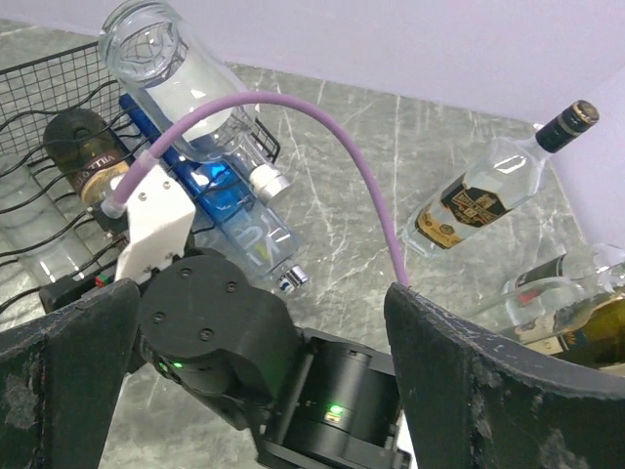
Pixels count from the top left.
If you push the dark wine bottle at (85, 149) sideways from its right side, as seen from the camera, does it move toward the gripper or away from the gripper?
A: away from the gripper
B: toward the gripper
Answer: A: away from the gripper
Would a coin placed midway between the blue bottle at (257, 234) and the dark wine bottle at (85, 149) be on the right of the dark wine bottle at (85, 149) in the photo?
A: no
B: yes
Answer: B: yes
